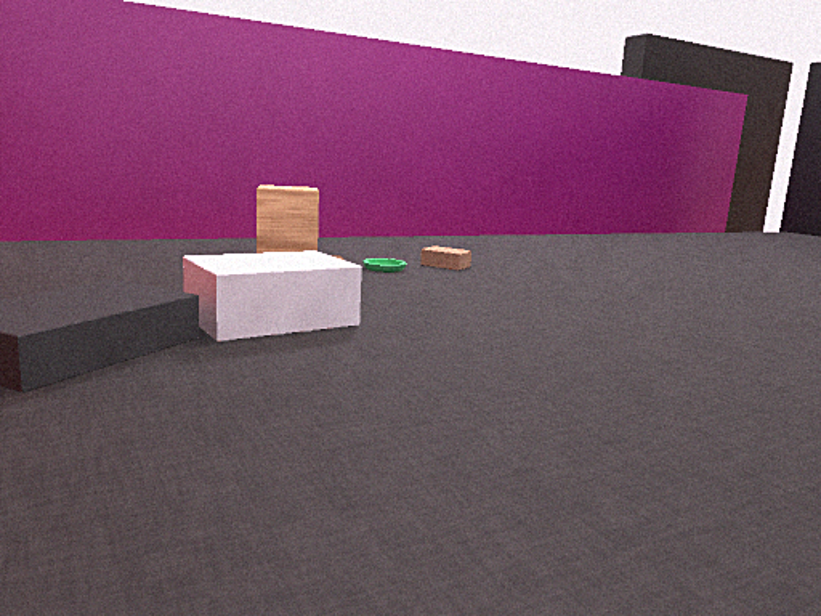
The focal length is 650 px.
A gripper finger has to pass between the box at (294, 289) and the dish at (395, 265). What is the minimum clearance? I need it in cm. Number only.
20.0
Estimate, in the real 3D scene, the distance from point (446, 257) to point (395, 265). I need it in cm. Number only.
8.8
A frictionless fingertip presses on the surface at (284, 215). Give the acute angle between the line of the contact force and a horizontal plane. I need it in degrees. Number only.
0
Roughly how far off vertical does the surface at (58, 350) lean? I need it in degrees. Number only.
0
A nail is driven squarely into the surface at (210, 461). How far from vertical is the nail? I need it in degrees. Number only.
0
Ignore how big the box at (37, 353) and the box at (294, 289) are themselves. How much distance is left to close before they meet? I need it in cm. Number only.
0.9
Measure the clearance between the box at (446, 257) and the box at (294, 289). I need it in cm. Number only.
28.8
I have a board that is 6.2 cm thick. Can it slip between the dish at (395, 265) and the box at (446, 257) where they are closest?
No
